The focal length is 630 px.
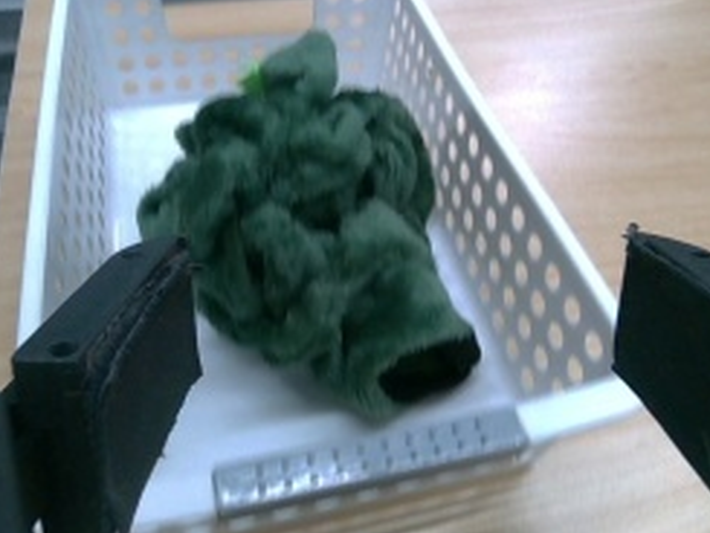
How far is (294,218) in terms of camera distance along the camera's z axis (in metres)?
0.212

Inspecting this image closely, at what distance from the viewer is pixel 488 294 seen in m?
0.266

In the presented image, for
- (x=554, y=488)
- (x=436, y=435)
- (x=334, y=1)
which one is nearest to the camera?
(x=436, y=435)

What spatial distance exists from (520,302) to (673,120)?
0.222 metres

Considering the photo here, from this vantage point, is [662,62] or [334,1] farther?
[662,62]

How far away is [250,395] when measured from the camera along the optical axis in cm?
24.8

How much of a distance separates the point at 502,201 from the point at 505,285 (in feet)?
0.110

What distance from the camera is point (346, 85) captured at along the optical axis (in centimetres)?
36.7

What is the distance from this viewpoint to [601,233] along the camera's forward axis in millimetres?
321

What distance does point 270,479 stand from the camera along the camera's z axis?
150mm

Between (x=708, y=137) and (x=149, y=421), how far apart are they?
39.2 cm

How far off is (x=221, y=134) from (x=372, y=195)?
0.066m

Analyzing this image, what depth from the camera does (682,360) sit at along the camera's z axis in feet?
0.286

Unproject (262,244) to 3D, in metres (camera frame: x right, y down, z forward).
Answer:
(-0.029, -0.007, 0.199)

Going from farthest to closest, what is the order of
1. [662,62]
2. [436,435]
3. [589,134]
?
[662,62], [589,134], [436,435]

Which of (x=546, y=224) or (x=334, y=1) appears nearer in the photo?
(x=546, y=224)

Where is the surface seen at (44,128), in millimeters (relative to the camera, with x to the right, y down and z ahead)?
(-111, -49, 220)

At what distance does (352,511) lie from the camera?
0.223 meters

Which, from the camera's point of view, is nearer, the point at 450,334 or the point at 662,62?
the point at 450,334

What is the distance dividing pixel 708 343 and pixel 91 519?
0.077 meters

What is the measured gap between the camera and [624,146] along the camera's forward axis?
1.199 ft

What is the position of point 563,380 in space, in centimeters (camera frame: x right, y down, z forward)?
(7.2, 3.9, 22.1)
